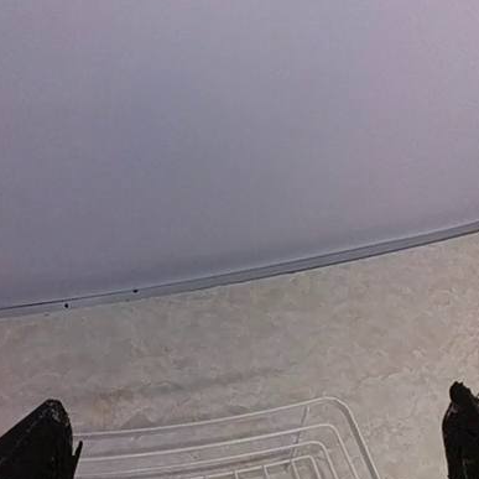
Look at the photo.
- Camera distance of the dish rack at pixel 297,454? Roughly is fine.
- ~422 mm
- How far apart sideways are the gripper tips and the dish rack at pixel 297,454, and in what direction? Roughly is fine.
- 50 mm right
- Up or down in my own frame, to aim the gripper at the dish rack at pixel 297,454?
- down
